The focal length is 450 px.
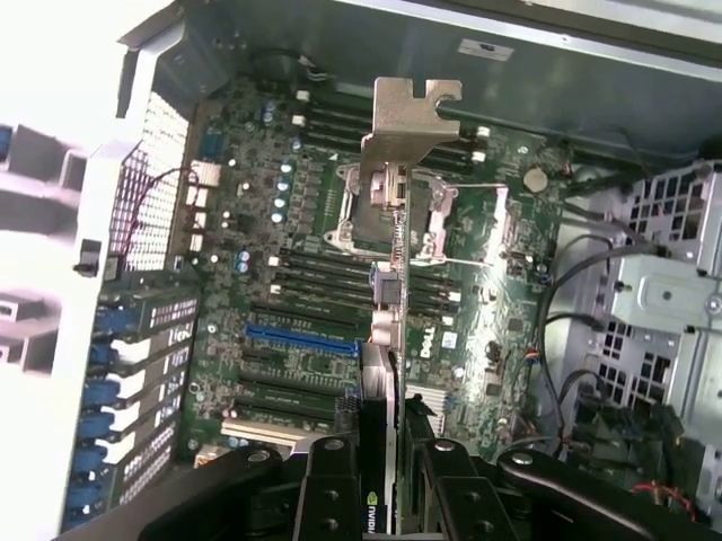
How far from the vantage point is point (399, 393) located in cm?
13.6

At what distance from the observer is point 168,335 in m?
0.313

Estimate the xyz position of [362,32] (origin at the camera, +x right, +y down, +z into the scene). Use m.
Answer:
(0.001, -0.141, 0.255)

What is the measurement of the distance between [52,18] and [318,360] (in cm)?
37.4

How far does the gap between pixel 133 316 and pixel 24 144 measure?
20.1 cm

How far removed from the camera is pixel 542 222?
1.229 ft

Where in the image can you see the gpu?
(390, 299)

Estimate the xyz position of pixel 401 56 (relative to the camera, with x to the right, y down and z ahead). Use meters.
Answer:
(0.026, -0.142, 0.286)

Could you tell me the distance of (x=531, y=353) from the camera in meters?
0.372

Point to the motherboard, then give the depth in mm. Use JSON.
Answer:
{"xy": [287, 283], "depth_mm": 368}

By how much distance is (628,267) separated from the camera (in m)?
0.296

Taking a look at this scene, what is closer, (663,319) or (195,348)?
(663,319)

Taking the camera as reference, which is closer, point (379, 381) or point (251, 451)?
point (251, 451)

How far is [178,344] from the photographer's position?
1.109ft

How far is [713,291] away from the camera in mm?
300

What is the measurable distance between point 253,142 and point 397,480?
0.308 meters

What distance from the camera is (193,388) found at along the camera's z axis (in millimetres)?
372

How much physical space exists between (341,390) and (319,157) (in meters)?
0.196

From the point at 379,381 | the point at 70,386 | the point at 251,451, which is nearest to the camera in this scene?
the point at 251,451
